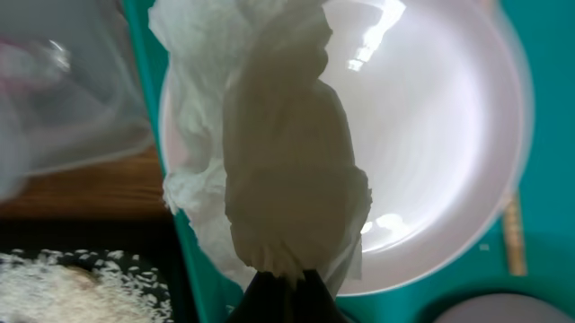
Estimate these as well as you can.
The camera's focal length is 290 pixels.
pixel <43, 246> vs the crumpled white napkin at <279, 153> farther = pixel <43, 246>
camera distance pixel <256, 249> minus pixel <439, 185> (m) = -0.08
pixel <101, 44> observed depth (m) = 0.16
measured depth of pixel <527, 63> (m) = 0.15
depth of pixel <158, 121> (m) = 0.16
